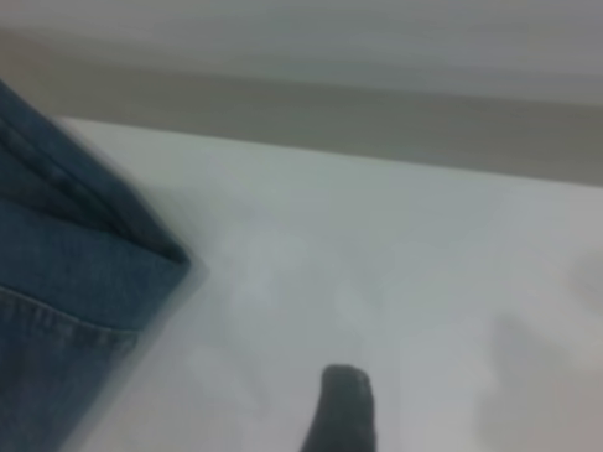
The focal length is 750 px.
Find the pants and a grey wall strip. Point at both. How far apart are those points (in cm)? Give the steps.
Pants: pixel (6, 346), depth ~ 43.9 cm
Grey wall strip: pixel (389, 123), depth ~ 44.1 cm
Difference in the image plane ~ 25.7 cm
Depth difference = 44.1 - 43.9 = 0.2 cm
Straight-line distance = sqrt(difference in the image plane**2 + depth difference**2) = sqrt(25.7**2 + 0.2**2) = 25.7 cm
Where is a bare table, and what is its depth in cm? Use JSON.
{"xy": [414, 260], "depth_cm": 40.4}
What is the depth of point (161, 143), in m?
0.46
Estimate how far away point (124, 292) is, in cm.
43.7
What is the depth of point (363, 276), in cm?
41.0
